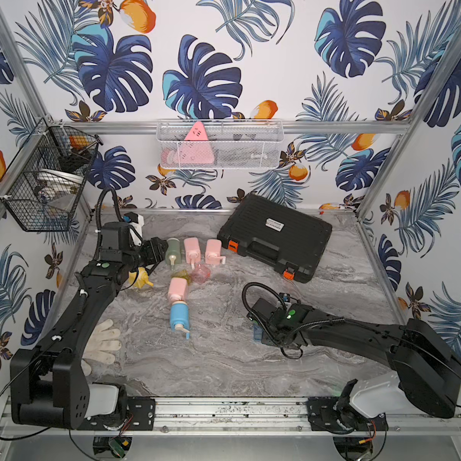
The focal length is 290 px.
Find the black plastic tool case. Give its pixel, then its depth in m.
(302, 242), 1.049 m
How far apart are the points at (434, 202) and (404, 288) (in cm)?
31.0
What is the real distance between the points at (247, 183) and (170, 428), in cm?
88.2
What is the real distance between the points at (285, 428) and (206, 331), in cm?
33.4
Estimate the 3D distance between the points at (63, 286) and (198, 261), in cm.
50.8
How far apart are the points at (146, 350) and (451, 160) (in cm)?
103.6
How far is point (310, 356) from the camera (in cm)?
86.6
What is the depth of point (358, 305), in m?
0.965
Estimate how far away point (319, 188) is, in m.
1.197
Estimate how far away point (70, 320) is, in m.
0.480
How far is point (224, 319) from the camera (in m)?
0.936
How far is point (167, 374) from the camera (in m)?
0.831
